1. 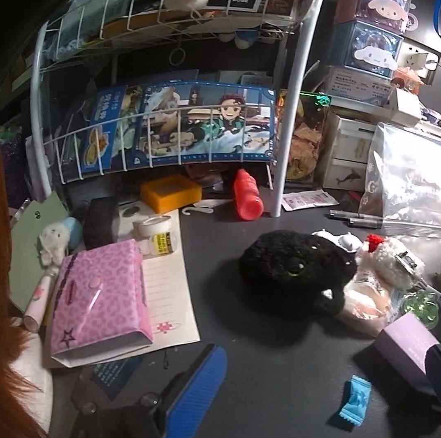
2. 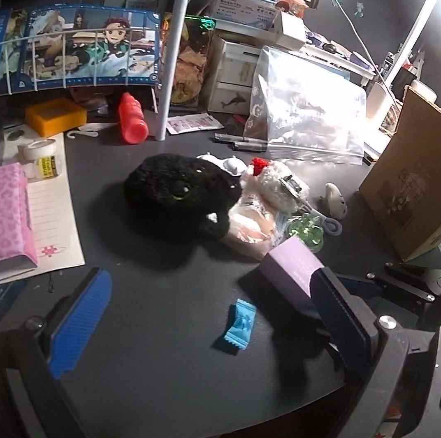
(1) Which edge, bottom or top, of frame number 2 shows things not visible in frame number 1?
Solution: Bottom.
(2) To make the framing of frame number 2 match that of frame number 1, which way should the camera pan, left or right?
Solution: Left.
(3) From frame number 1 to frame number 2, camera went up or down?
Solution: Down.
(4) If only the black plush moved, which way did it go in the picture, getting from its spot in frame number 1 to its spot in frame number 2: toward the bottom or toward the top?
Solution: Toward the top.
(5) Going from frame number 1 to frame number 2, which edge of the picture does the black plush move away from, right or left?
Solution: Right.
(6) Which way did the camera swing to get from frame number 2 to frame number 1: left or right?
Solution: Left.
